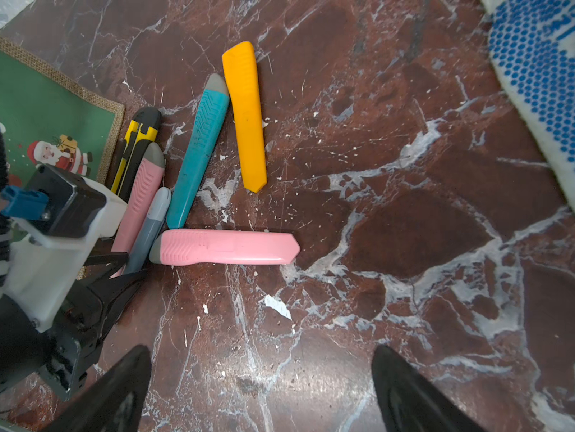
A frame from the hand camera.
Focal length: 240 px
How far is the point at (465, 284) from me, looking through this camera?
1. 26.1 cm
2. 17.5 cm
2
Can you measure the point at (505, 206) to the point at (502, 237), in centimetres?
1.9 cm.
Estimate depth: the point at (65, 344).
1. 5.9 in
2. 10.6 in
1
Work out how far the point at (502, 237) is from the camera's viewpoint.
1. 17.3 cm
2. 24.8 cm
1
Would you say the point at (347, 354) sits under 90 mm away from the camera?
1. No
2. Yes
1
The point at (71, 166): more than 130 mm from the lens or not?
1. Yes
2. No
1
